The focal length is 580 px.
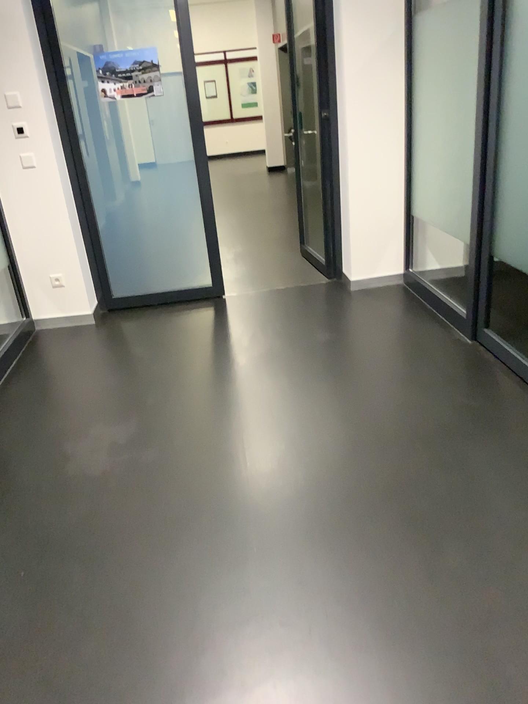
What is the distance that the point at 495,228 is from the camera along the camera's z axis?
9.78ft

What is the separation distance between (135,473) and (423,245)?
2828mm

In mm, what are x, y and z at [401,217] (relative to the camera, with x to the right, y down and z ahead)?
(998, -914, 4195)

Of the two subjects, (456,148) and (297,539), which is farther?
(456,148)

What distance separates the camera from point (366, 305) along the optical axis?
4.02 m

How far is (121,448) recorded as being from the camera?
2.64 metres

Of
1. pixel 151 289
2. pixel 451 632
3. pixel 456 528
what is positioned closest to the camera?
pixel 451 632

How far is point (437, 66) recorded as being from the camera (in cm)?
360

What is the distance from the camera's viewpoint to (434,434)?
250 centimetres

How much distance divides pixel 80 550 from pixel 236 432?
34.1 inches

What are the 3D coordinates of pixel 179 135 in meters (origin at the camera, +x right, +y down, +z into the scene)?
(-0.59, -1.46, 4.08)

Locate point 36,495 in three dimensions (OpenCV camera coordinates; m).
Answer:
(-0.93, 0.62, 2.38)

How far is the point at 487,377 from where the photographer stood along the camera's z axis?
2949mm

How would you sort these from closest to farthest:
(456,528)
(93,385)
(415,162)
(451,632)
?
(451,632) → (456,528) → (93,385) → (415,162)

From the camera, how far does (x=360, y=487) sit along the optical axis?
222cm

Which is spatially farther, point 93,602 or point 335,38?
point 335,38

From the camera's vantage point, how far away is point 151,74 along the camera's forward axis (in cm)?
389

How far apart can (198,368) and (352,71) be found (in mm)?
2196

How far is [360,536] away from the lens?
1.98 metres

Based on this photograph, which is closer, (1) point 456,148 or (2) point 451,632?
(2) point 451,632

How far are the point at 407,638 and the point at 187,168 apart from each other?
3.41 meters

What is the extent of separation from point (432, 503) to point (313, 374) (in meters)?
1.15

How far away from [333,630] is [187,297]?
3.13 m
